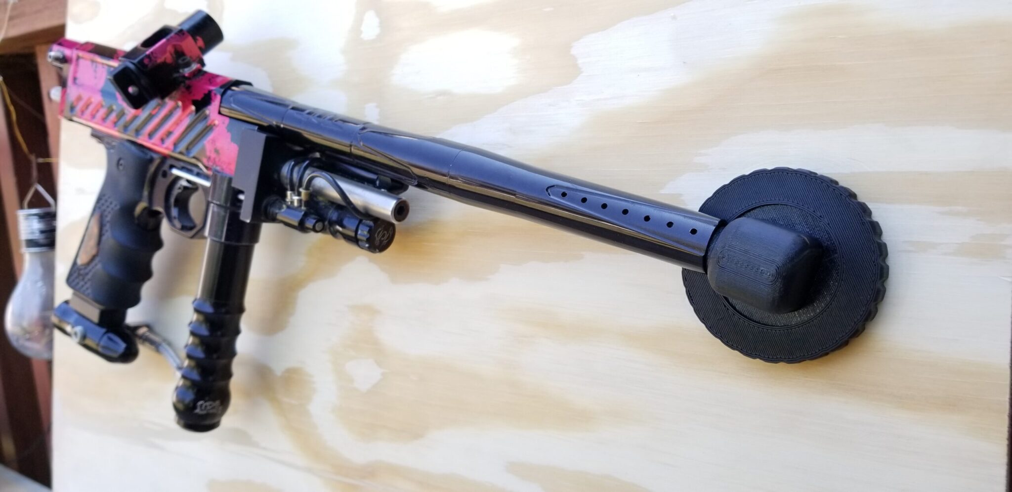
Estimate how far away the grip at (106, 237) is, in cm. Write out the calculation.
Edge pixels: (139, 144), (91, 351)
True size ≈ 15.5 cm
Size in pixels = √((139 − 91)² + (351 − 144)²) = 212 px
Focal length ≈ 680 px
Depth = focal length × true size / size in pixels = 680 × 15.5 / 212 = 49.7 cm
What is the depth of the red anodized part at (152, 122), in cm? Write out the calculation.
Edge pixels: (61, 98), (237, 143)
True size ≈ 12.6 cm
Size in pixels = √((237 − 61)² + (143 − 98)²) = 182 px
Depth = focal length × true size / size in pixels = 680 × 12.6 / 182 = 47.1 cm
